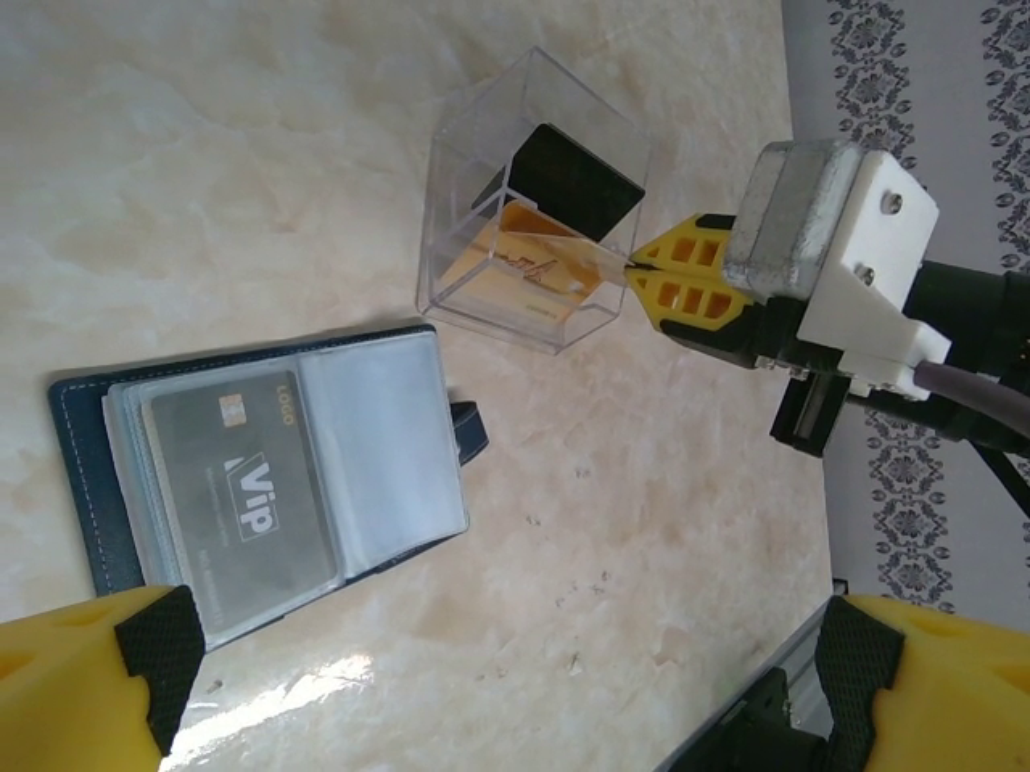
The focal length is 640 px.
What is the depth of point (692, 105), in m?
0.530
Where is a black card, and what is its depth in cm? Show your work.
Location: (230, 443)
Edges: (216, 385), (269, 608)
Apparent span = sqrt((269 - 216)^2 + (608 - 385)^2) = 229 px
Physical span: about 8.5 cm
Depth = focal length * physical span / apparent span = 640 * 8.5 / 229 = 23.8 cm
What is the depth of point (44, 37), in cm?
20.3
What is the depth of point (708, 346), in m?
0.238
